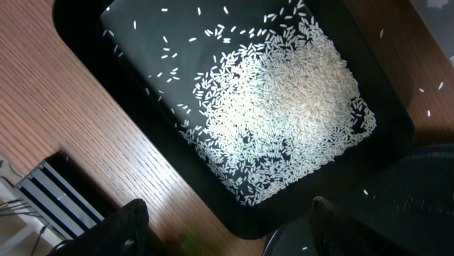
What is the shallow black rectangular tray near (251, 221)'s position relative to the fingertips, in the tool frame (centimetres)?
2.6 cm right, 12.5 cm down and 10.7 cm forward
